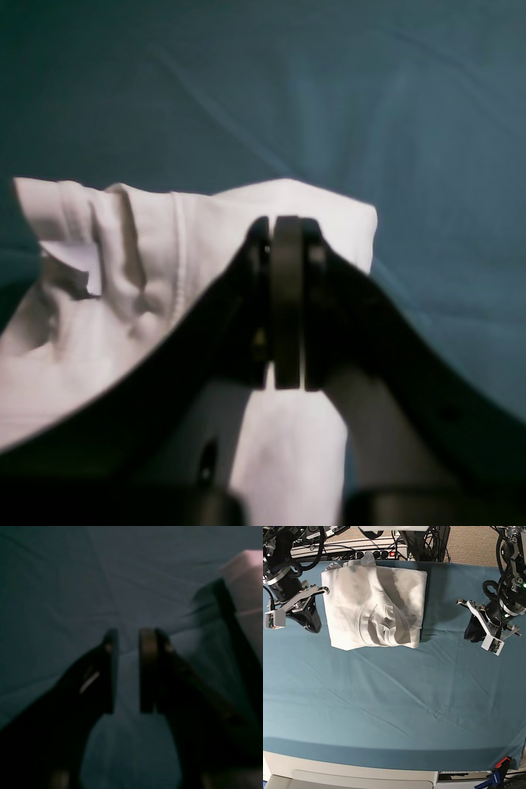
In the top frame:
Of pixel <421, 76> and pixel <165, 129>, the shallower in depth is pixel <421, 76>.
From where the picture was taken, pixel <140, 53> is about 430 mm away.
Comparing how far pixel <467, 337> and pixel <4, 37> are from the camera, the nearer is pixel <467, 337>.
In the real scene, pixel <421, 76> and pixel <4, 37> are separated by 529 mm, point to point.
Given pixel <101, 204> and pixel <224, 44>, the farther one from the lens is pixel <224, 44>.
